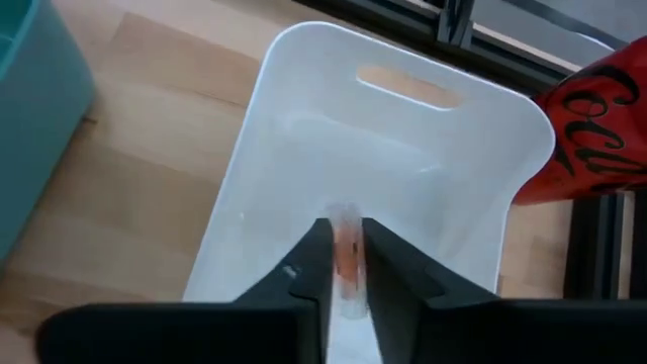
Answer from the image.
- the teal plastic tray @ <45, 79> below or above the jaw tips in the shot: above
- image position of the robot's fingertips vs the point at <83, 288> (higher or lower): higher
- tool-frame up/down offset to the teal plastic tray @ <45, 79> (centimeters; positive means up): 4.6
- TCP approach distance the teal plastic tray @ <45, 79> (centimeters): 5.0
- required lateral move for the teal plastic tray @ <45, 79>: left
